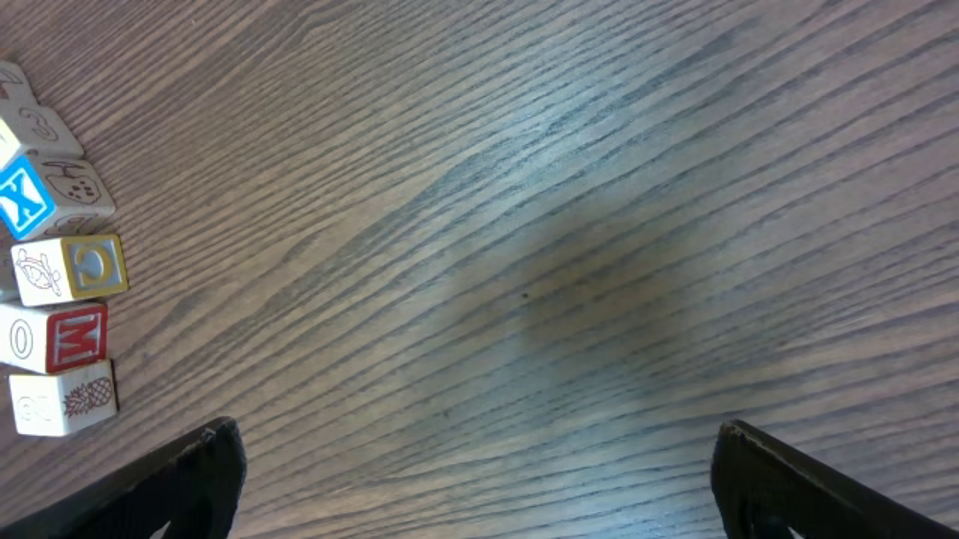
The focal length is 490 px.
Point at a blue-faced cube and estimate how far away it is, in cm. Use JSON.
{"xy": [54, 196], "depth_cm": 22.0}
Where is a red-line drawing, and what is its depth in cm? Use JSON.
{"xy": [92, 396], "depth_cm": 24.7}
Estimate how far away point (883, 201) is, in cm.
17.5
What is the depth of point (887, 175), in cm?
17.4
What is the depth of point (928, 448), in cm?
18.0
